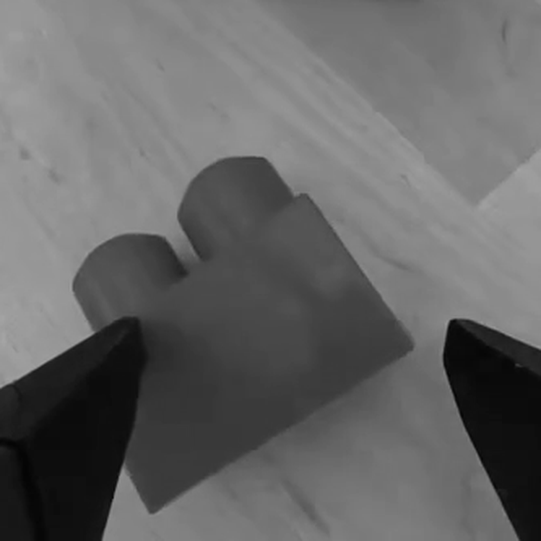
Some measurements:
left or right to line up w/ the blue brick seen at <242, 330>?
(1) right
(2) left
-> 2
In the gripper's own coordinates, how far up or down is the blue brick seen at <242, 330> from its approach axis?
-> 0.5 cm up
